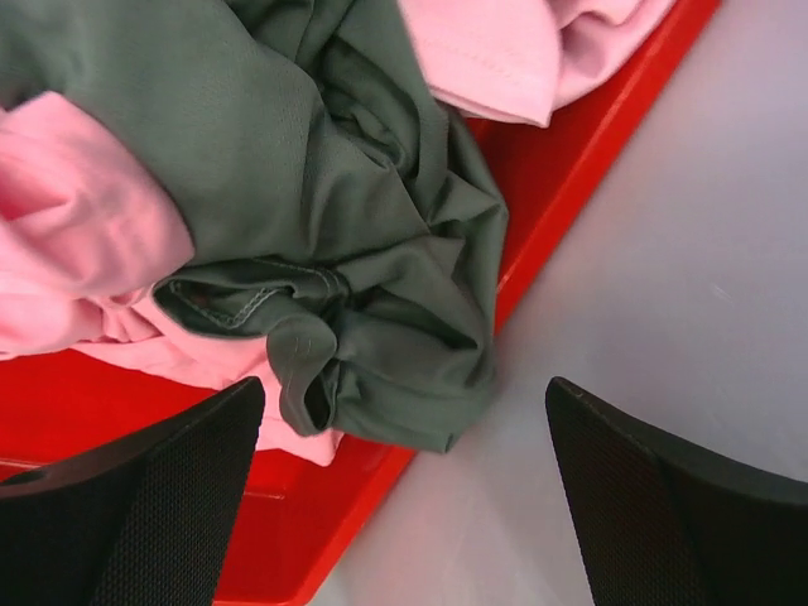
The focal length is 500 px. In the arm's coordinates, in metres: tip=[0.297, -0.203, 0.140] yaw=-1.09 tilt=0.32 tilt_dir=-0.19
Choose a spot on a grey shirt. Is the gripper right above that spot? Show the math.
Grey shirt: at (316, 190)
Where the gripper would land: (374, 282)
Offset right in the image ≈ -0.018 m
Offset up in the image ≈ 0.041 m
Image right, in the arm's axes = (cos(yaw), sin(yaw)) = (cos(-1.09), sin(-1.09)) = (0.462, -0.887)
Image up, in the arm's axes = (-sin(yaw), cos(yaw)) = (0.887, 0.462)
Move = offset right · image right + offset up · image up = -0.018 · (0.462, -0.887) + 0.041 · (0.887, 0.462) = (0.028, 0.035) m
Target = tip + move = (0.297, -0.203) + (0.028, 0.035) = (0.325, -0.168) m
Length of the move = √(0.028² + 0.035²) = 0.045 m
Lined up (within 0.02 m)? 0.045 ≥ 0.02, so no
